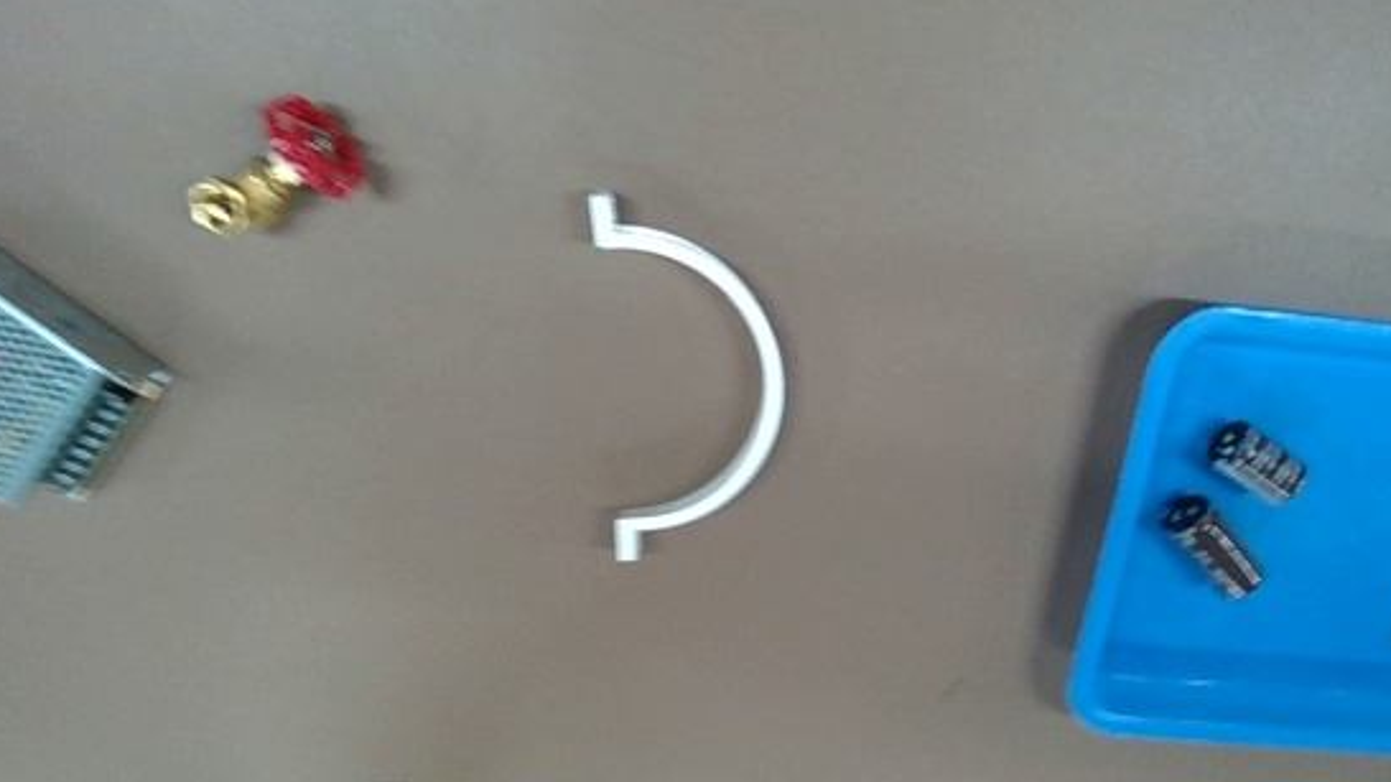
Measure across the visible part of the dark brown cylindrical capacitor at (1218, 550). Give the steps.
Real size ≈ 6.8 cm
Edges: (1175, 500), (1251, 589)
Apparent size = √((1251 − 1175)² + (589 − 500)²) = 117 px
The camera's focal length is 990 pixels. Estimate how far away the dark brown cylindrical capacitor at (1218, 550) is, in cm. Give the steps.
Distance from the camera = focal length × real size ÷ apparent size = 990 × 6.8 ÷ 117 = 57.5 cm
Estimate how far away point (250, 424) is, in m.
0.538
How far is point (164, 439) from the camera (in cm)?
53.9
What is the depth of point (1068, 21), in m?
0.488
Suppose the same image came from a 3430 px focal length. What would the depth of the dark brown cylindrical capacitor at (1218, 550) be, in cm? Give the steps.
Distance from the camera = focal length × real size ÷ apparent size = 3430 × 6.8 ÷ 117 = 199.4 cm
